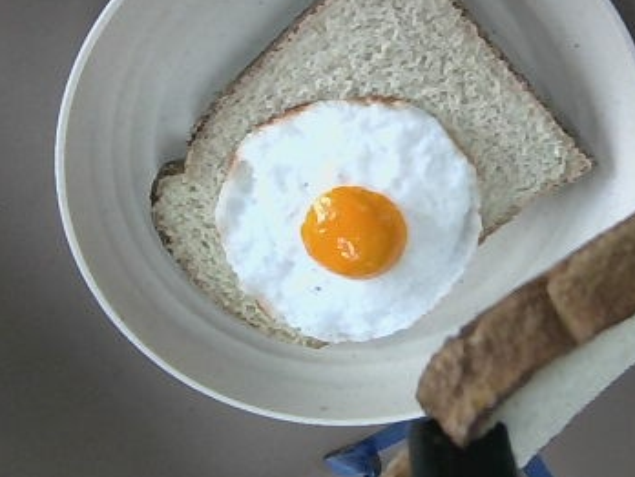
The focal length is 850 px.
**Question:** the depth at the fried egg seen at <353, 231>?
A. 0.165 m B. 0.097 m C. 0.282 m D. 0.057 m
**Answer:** C. 0.282 m

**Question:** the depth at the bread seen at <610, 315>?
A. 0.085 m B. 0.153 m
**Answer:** B. 0.153 m

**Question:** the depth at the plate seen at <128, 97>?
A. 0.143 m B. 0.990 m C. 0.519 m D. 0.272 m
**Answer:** D. 0.272 m

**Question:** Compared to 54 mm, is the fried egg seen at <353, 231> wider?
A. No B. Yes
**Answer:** B. Yes

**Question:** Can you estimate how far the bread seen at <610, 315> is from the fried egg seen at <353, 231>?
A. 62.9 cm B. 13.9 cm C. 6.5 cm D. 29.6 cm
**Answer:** B. 13.9 cm

